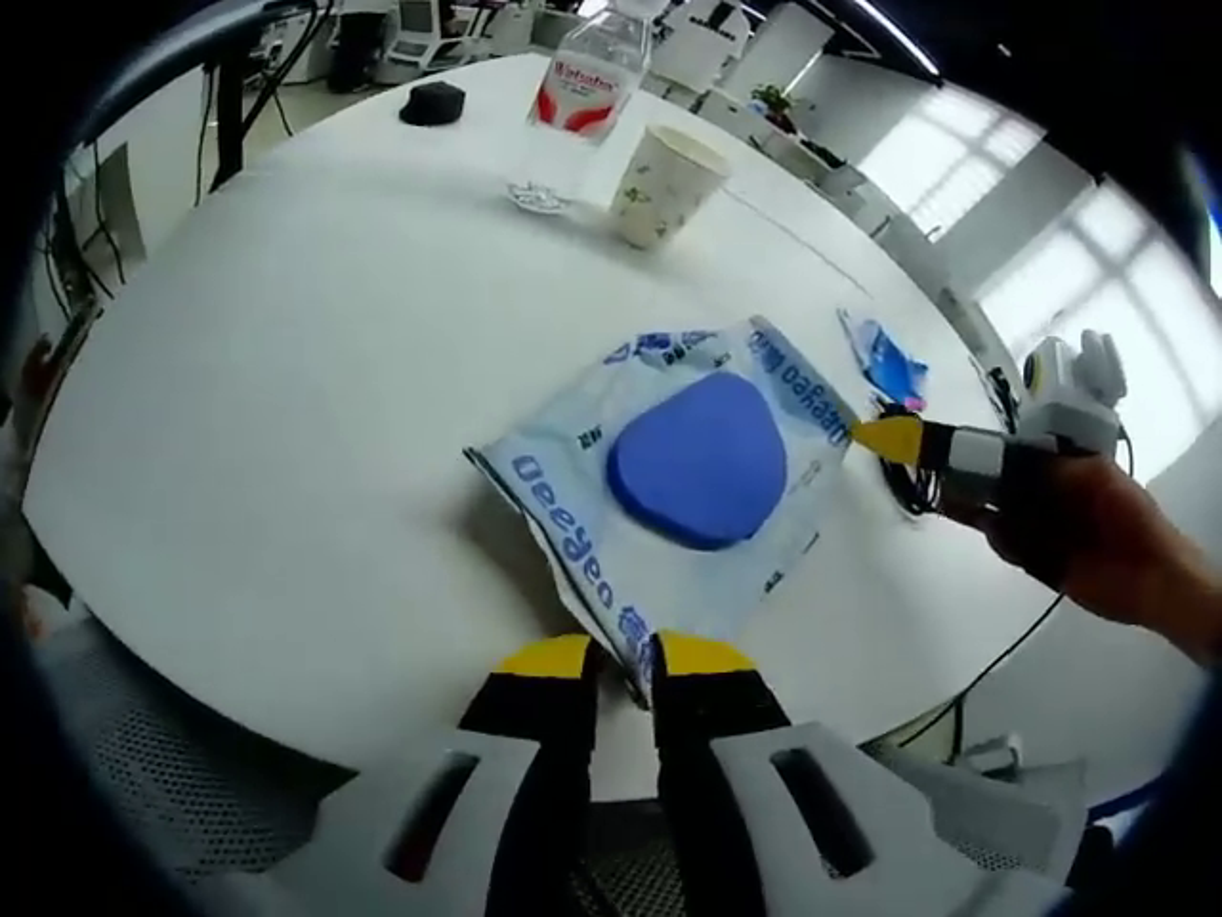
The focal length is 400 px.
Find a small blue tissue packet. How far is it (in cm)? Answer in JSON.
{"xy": [613, 488], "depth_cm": 16.0}
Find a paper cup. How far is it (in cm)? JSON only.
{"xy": [676, 172], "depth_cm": 20.0}
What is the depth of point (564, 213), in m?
0.246
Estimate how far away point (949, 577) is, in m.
0.278
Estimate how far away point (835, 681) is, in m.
0.170
